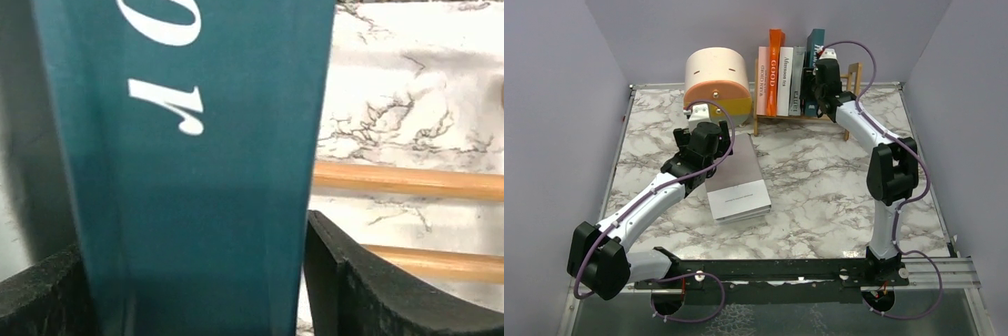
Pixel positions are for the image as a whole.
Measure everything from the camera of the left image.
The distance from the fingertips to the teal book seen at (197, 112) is 0.074 metres.
